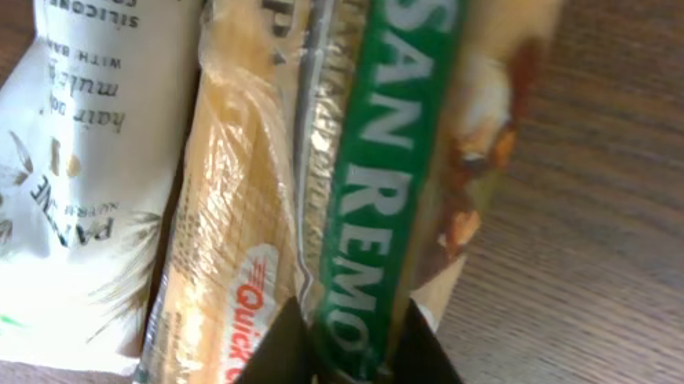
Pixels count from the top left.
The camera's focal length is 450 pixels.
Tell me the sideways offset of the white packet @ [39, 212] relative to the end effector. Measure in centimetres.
left: 6.9 cm

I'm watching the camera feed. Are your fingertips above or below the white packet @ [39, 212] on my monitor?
below

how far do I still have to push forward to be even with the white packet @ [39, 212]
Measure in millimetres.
approximately 12 mm

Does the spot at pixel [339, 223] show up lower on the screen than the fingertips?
no

